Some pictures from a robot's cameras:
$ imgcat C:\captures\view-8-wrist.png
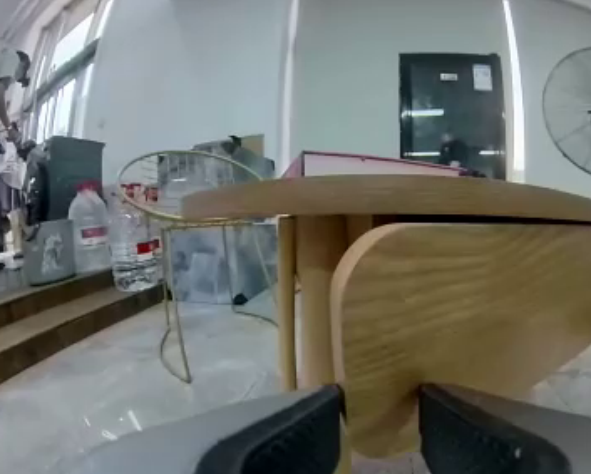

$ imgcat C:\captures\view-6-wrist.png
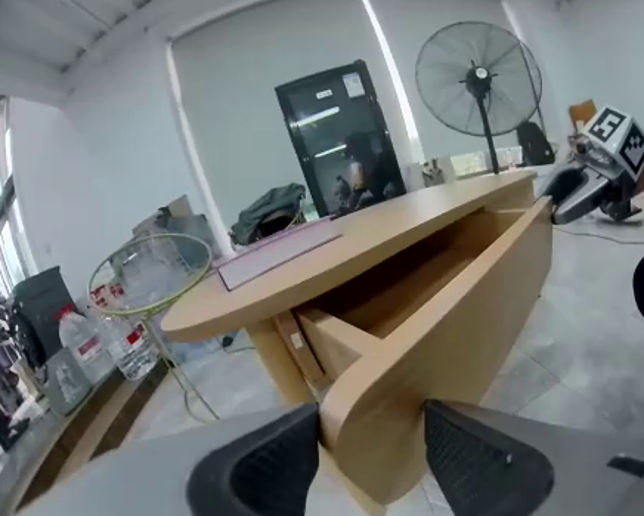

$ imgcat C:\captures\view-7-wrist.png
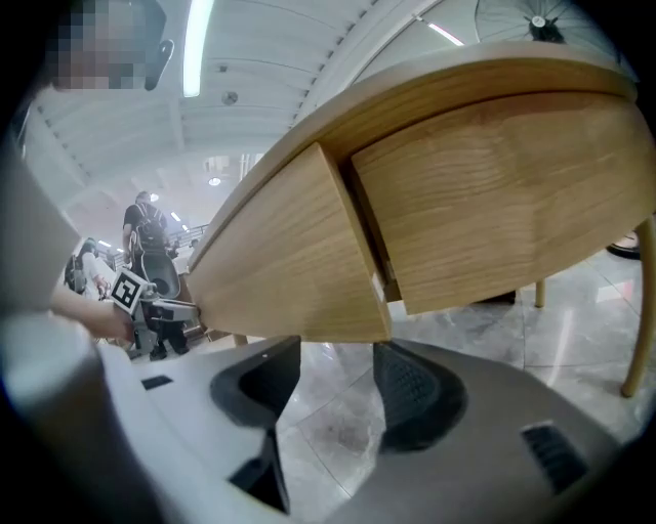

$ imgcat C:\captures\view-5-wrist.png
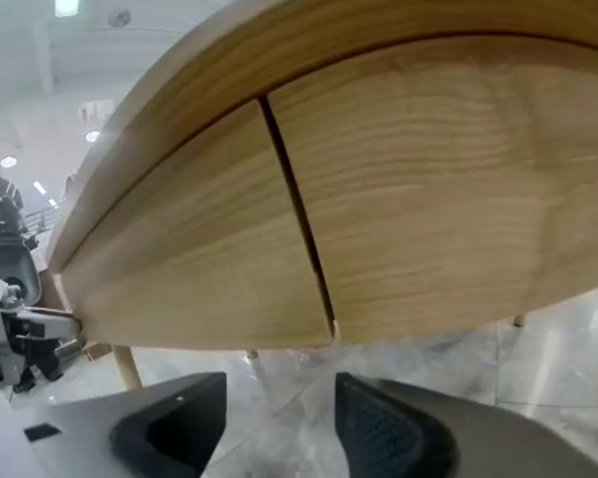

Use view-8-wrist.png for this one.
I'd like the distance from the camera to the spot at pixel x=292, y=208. 10.5 cm.
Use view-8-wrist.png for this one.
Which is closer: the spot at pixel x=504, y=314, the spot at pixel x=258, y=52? The spot at pixel x=504, y=314.
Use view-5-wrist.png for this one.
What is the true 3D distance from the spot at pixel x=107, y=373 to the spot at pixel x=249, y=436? 100.1 cm.
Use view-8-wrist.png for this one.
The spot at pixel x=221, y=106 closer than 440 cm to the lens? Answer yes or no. Yes.
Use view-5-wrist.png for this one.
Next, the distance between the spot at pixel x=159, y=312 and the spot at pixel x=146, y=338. 4.7 cm.
